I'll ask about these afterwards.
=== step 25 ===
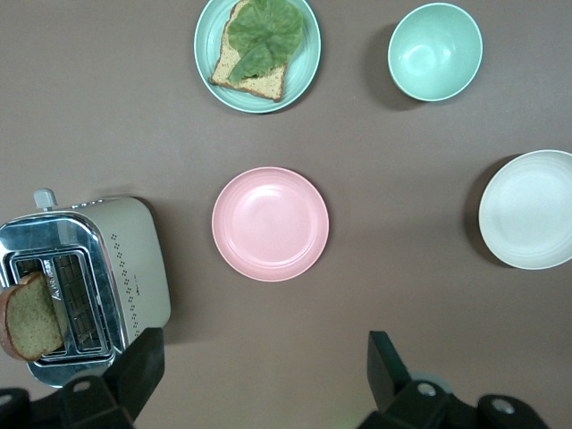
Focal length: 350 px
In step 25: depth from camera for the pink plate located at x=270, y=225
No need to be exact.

60 centimetres or so.

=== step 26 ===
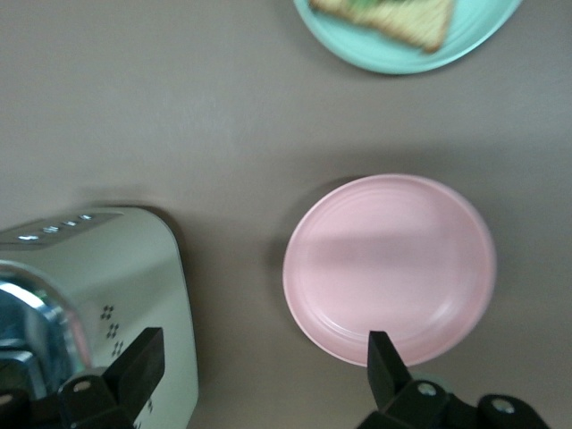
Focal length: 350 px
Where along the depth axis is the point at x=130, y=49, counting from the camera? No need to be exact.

Roughly 32 centimetres.

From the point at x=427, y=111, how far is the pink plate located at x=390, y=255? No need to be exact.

Around 14 centimetres, point to point.

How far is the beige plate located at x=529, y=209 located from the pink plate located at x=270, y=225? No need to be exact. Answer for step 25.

Looks like 43 centimetres.

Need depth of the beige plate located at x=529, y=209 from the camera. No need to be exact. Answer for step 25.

Roughly 57 centimetres.

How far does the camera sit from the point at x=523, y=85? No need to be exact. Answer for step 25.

I'd say 55 centimetres.

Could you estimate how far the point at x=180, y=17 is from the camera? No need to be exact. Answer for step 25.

Approximately 56 centimetres.

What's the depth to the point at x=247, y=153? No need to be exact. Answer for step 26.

The point at x=247, y=153 sits about 34 centimetres away.

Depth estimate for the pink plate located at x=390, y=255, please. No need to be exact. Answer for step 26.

It's 35 centimetres away.

